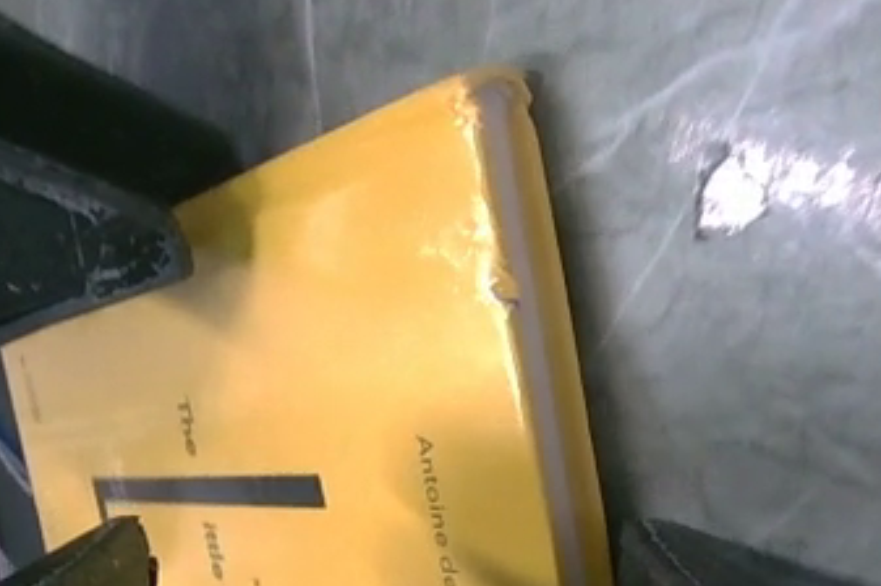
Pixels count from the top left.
How far would my fingertips travel in a straight line to get to the yellow book in cm? A rough figure will do. Format: JSON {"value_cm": 3}
